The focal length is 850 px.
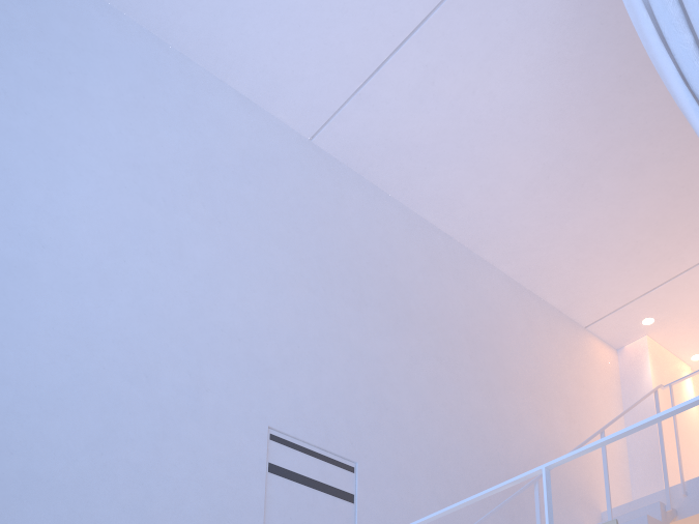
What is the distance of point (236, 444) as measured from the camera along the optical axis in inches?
104

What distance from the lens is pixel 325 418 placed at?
2944 millimetres

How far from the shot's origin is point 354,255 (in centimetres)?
349

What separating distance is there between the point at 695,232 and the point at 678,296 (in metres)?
0.42

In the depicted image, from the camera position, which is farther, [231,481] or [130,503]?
[231,481]

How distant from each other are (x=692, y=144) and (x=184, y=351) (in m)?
2.13

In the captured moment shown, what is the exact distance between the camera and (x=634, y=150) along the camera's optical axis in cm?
365

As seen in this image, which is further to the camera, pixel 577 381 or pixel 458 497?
pixel 577 381

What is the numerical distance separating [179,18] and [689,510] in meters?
2.62

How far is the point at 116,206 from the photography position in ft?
9.26

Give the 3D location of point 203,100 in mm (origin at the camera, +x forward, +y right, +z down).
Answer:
(3337, -496, -499)

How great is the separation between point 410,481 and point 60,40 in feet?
5.72

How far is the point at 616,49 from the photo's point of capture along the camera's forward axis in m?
3.34

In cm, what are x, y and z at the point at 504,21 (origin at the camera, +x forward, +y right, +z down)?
(328, 51, -72)

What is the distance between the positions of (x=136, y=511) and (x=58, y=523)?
0.75 ft

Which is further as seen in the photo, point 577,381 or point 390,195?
point 577,381

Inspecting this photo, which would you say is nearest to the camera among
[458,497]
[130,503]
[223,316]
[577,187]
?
[130,503]

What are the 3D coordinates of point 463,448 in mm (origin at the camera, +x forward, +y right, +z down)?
(3365, 451, 694)

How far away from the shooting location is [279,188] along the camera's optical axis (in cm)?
338

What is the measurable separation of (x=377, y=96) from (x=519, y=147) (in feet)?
1.92

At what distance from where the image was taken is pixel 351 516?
280 cm

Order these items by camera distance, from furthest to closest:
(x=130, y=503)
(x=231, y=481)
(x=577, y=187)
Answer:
(x=577, y=187)
(x=231, y=481)
(x=130, y=503)

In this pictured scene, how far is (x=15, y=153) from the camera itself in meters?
2.67
